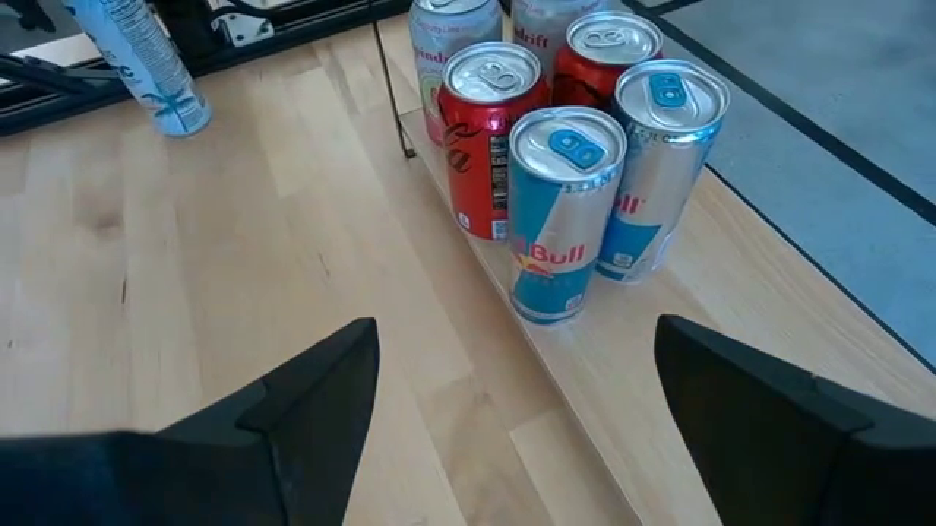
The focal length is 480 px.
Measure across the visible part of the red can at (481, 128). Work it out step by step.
Actual size ≈ 11.7 cm
Edges: (455, 213), (509, 43)
Apparent size = √((509 - 455)² + (213 - 43)²) = 178 px
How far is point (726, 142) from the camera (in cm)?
163.9
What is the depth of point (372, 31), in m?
0.603
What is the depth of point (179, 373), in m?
0.357
